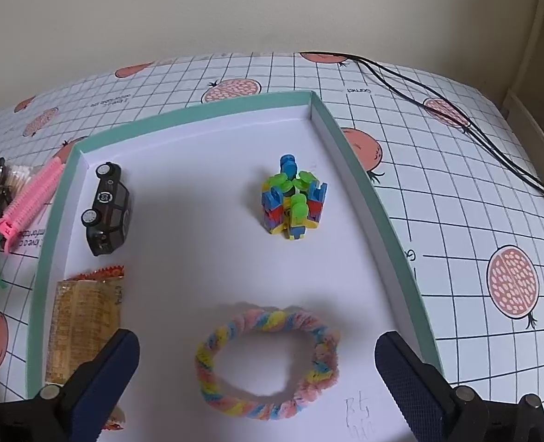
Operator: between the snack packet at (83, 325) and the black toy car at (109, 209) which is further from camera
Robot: The black toy car is more distant.
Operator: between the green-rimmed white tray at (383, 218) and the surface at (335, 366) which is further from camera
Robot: The green-rimmed white tray at (383, 218) is more distant.
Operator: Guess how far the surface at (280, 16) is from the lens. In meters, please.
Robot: 0.356 m from the camera.
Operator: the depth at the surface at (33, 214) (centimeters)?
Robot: I'd estimate 19.6 cm.
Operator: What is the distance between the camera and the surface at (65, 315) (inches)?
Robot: It's 5.1 in away.
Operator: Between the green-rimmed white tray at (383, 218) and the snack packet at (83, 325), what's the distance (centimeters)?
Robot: The distance is about 18.6 cm.
